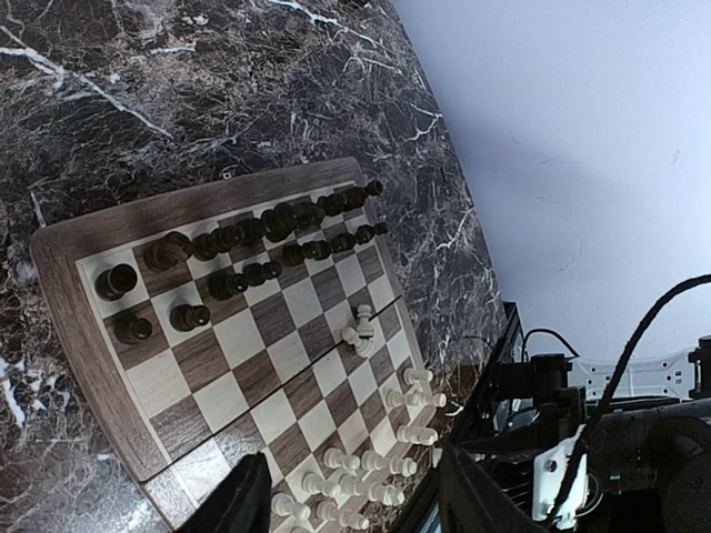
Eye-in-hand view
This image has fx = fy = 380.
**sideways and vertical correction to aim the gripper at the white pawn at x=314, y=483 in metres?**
0.026 metres to the left, then 0.158 metres down

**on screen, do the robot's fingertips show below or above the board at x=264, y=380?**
below

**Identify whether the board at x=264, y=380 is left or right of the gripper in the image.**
left

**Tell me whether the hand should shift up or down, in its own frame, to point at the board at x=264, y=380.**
down

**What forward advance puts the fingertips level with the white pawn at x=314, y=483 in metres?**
0.101 metres

